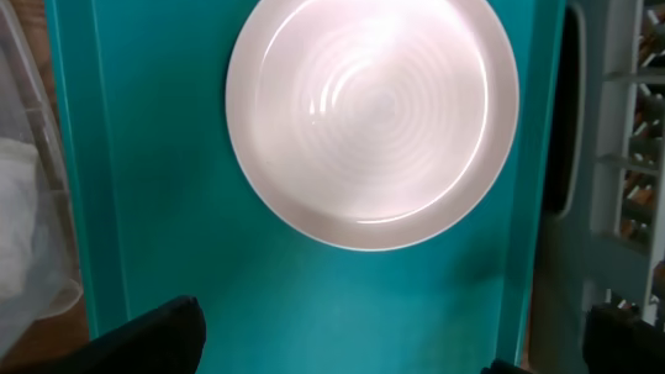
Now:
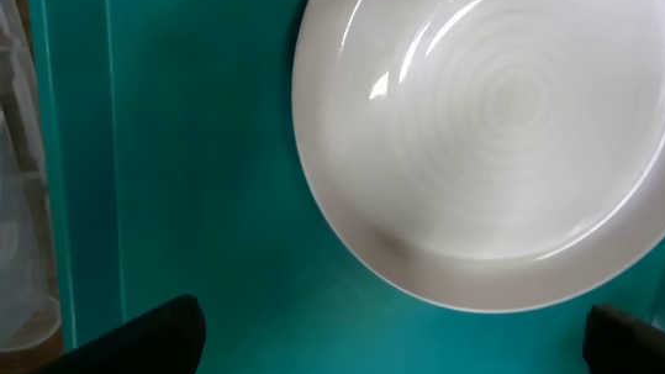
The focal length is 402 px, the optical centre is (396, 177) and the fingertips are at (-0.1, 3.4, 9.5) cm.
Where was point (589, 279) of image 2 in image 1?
[457, 214]
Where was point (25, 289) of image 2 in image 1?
[54, 273]
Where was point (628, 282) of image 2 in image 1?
[490, 223]
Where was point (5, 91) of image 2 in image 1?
[38, 136]
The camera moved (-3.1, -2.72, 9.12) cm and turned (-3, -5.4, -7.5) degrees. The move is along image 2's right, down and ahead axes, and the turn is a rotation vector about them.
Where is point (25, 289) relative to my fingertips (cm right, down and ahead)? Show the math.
Same point in image 1: (54, 273)
Lens distortion: small
With the camera's turn undone = (54, 273) rotated by (3, 5.4, 7.5) degrees = (110, 206)
Parallax in x = 110 - 25 = 85 px
Pixels from centre = 110 - 396 = -286 px
Depth = (focal length · move right - pixels from centre · move ahead) / parallax = (402 · (-3.1) - (-286) · 9.12) / 85 = (-1246.2 - (-2608.32)) / 85 = 1362.12 / 85 = 16.0 cm
Right of the camera ≈ -15.0 cm
Down from the camera ≈ 4.5 cm
Offset = (right, down, depth) - fingertips = (-15.0, 4.5, 16.0) - (-0.1, 3.4, 9.5) = (-14.9, 1.1, 6.5) cm
Between the fingers? no
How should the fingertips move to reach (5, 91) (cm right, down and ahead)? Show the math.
Same point in image 1: (38, 136)
Lens distortion: small
With the camera's turn undone = (38, 136) rotated by (3, 5.4, 7.5) degrees = (107, 77)
Parallax in x = 107 - 5 = 102 px
Pixels from centre = 107 - 396 = -289 px
Depth = (focal length · move right - pixels from centre · move ahead) / parallax = (402 · (-3.1) - (-289) · 9.12) / 102 = (-1246.2 - (-2635.68)) / 102 = 1389.48 / 102 = 13.6 cm
Right of the camera ≈ -13.4 cm
Down from the camera ≈ -2.9 cm
Offset = (right, down, depth) - fingertips = (-13.4, -2.9, 13.6) - (-0.1, 3.4, 9.5) = (-13.3, -6.3, 4.1) cm
Between the fingers? no
